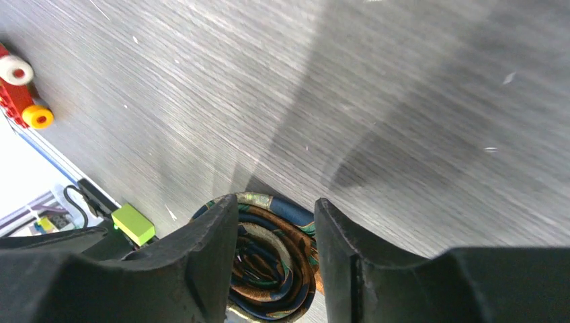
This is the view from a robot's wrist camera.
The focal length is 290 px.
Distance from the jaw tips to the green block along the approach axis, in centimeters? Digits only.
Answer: 9.9
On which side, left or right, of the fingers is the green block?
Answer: left
